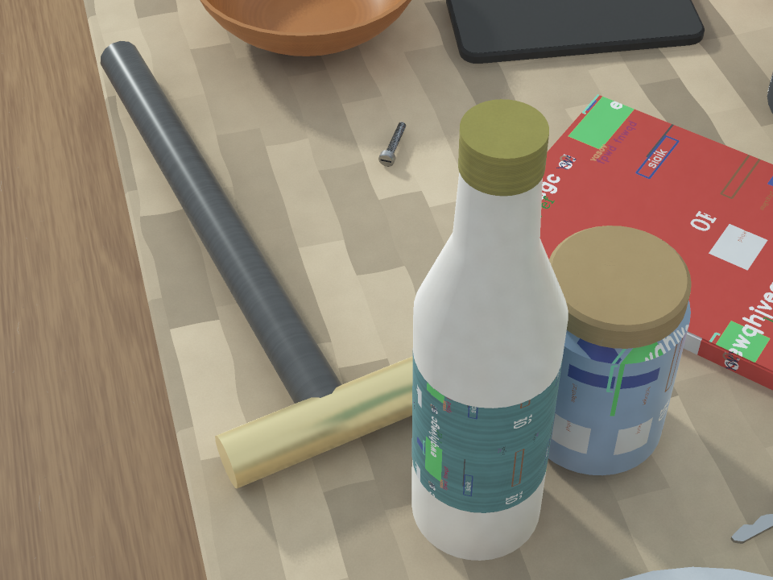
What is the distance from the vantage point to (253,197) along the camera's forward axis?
29.27 inches

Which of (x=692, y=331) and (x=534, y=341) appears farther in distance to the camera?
(x=692, y=331)

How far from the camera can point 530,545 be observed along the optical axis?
59.0cm

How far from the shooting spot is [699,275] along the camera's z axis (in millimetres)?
683

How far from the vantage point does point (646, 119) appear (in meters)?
0.766

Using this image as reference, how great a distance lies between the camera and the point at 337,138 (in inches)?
30.57

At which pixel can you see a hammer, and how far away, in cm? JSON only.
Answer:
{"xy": [260, 302], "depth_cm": 65.7}

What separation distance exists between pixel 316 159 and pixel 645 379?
28.3 cm

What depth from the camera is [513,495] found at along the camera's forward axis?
0.551 meters

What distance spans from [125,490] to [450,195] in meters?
0.823

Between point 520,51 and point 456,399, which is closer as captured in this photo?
point 456,399

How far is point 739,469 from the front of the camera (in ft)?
2.023

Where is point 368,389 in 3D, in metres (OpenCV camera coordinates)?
(-0.009, 0.047, 0.617)

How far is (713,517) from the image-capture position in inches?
23.58

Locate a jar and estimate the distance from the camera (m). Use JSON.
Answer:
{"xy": [617, 346], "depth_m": 0.541}

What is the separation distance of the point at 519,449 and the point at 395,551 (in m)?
0.097

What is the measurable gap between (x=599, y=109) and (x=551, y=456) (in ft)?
0.826

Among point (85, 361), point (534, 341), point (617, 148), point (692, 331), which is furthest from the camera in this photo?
point (85, 361)

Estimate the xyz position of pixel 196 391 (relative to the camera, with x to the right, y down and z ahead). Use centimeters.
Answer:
(-9.5, 5.1, 65.1)
